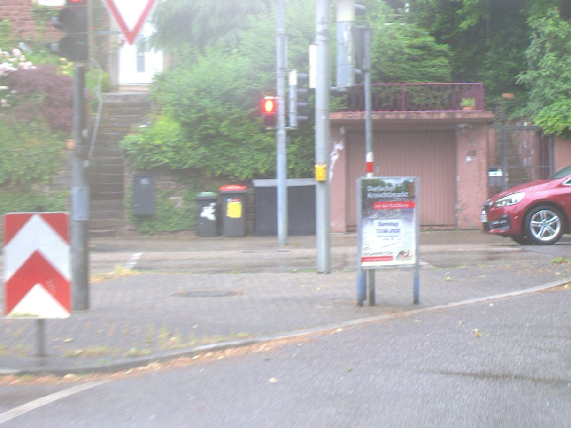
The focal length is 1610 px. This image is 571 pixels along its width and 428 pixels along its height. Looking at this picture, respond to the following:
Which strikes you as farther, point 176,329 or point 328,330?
point 328,330

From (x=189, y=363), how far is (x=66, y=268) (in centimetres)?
112

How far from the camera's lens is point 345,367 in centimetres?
1135

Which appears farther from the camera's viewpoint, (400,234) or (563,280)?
(563,280)

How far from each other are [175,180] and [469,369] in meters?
22.7

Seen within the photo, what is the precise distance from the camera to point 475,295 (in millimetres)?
16535

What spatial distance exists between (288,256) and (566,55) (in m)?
23.2

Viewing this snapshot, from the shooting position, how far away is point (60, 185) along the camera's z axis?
33430 mm

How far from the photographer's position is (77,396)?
381 inches

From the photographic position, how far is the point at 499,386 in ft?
34.2

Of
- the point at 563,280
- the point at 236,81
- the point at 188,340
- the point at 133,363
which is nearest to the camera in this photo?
the point at 133,363

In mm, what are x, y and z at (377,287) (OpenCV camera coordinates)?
(928, 738, 16198)

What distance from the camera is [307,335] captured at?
13.2 metres

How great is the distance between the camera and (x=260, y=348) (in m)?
12.0

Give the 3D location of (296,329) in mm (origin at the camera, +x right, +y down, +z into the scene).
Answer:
(91, 959, 13416)

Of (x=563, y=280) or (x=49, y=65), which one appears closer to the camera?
(x=563, y=280)

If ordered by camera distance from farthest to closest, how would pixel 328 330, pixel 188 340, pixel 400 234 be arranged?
pixel 400 234
pixel 328 330
pixel 188 340

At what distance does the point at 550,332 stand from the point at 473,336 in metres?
0.71

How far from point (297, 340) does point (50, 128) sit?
71.5ft

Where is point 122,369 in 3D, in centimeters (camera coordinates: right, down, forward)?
(-115, 110, 1142)

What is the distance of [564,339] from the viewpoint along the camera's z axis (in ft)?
42.4

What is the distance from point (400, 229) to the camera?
15.8m

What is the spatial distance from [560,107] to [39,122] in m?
10.9
